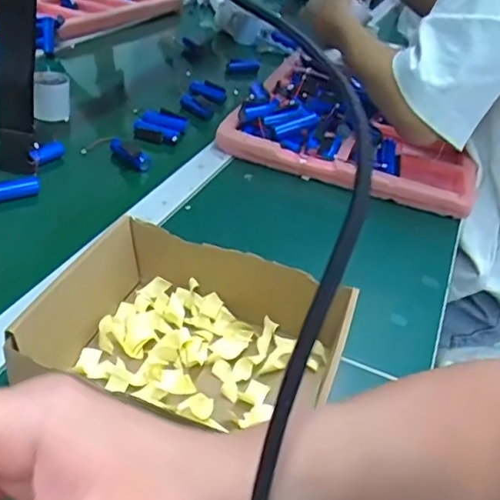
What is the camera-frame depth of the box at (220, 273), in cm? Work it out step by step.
Opposite edges: (29, 304), (338, 366)
True span across the line of sight ≈ 24.0 cm
Span in pixels = sqrt((338 - 29)^2 + (366 - 304)^2) = 315 px
Focal length ≈ 580 px
Depth = focal length * true span / span in pixels = 580 * 24.0 / 315 = 44.2 cm
